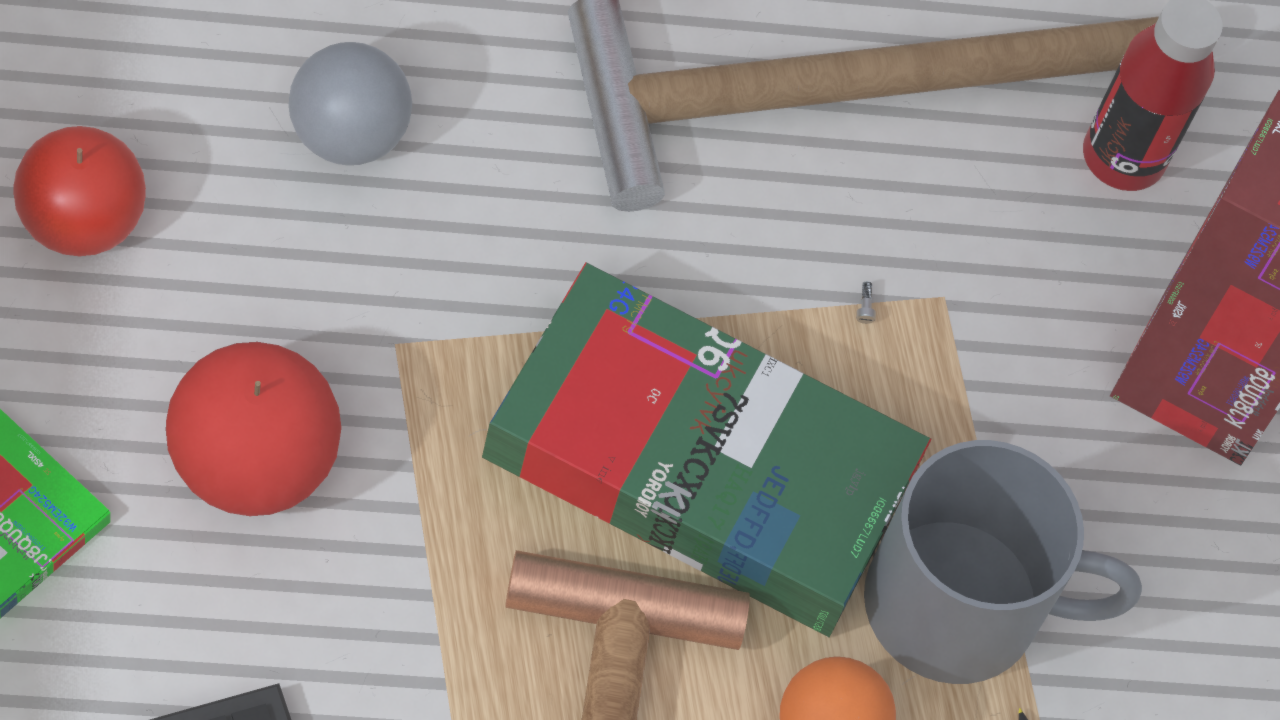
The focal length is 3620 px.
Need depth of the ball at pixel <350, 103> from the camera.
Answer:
The depth is 5.7 feet.
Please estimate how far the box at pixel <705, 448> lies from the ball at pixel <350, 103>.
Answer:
Just about 0.8 feet.
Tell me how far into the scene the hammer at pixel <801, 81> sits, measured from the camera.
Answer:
It's about 5.9 feet away.
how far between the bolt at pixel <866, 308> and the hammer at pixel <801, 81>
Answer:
I get 0.4 feet.
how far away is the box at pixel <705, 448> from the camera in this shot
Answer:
Close to 5.5 feet.
